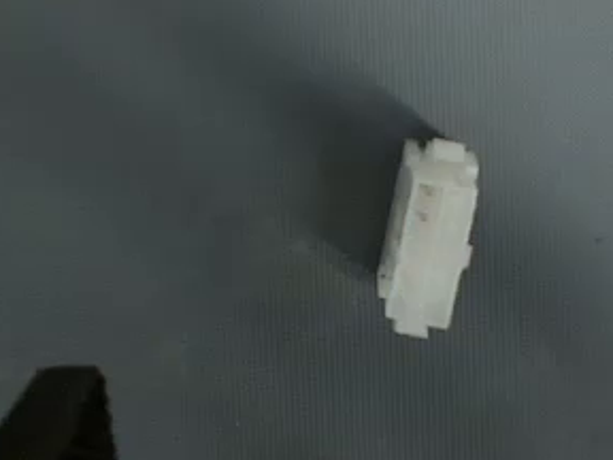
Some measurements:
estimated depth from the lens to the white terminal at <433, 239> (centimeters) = 20.0
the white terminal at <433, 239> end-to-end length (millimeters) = 32
